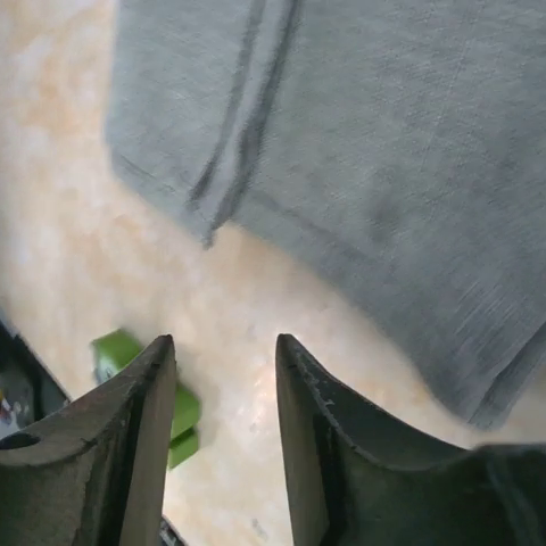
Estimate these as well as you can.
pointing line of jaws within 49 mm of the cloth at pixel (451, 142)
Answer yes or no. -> no
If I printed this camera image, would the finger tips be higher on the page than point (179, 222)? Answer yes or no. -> No.
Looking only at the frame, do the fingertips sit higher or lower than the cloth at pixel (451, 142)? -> Lower.
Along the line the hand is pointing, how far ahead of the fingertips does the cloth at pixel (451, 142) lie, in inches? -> Roughly 0.9 in.
